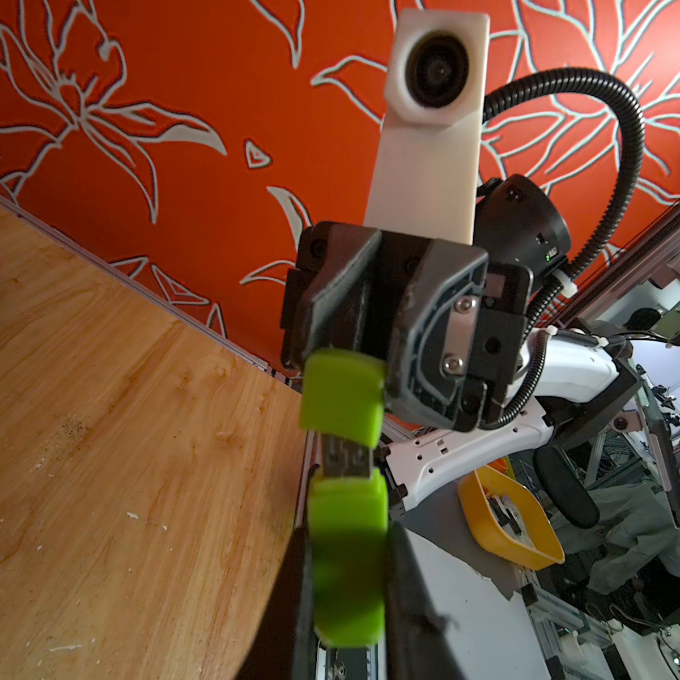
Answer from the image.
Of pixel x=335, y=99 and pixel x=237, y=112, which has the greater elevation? Pixel x=335, y=99
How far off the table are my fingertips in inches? 13.2 in
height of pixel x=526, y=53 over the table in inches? 23.0 in
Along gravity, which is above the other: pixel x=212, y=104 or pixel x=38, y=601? Pixel x=212, y=104
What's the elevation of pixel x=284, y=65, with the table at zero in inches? 14.5 in
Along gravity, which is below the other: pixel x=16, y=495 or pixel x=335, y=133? Pixel x=16, y=495
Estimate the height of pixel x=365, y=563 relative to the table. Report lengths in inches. 13.4 in
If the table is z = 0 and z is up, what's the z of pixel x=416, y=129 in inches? 16.2 in
